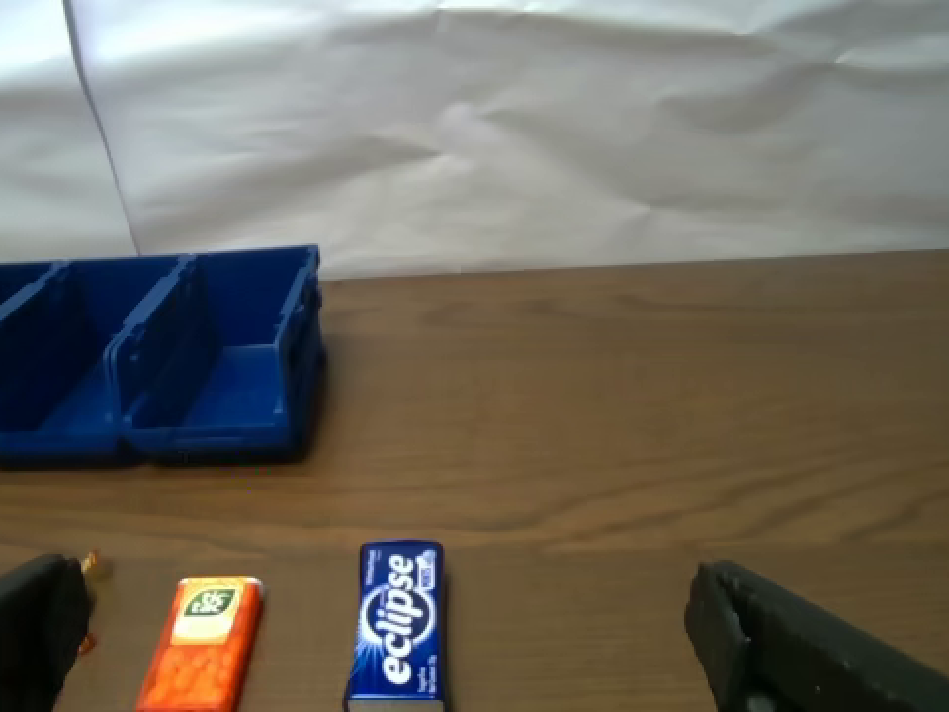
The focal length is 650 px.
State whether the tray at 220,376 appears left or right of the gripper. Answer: left
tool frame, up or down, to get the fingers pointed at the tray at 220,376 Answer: down
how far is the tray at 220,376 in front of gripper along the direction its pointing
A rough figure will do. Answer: about 340 millimeters
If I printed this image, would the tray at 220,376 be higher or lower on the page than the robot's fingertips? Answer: higher
